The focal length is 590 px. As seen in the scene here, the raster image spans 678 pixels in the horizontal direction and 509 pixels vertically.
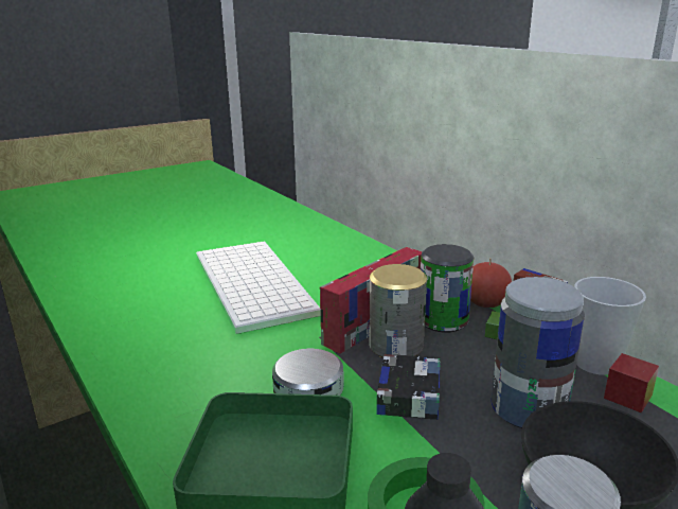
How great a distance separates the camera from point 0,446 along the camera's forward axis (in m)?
1.702

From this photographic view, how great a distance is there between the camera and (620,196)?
1044mm

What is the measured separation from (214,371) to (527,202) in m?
0.763

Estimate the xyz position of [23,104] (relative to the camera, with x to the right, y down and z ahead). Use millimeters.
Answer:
(-1319, -628, 2550)

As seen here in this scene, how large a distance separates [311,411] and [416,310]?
0.613 feet

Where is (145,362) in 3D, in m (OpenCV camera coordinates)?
(-0.253, 0.141, 0.788)

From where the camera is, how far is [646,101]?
96.6cm

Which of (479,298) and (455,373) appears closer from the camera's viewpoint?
(455,373)

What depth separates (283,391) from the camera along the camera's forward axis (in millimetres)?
685

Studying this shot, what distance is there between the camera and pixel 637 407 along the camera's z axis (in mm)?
668

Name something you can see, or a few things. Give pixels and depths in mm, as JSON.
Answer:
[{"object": "keyboard", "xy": [255, 287], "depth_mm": 951}, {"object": "can", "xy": [397, 310], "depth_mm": 745}, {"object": "box", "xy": [409, 387], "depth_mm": 677}, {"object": "block", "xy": [630, 382], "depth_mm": 664}]

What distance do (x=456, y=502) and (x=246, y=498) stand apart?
217 mm

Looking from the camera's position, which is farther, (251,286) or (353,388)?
(251,286)

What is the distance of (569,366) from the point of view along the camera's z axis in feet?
2.011

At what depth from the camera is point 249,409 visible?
2.222 ft

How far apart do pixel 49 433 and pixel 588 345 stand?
1.588 m

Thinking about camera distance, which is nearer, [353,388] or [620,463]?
[620,463]

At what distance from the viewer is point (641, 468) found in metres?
0.563
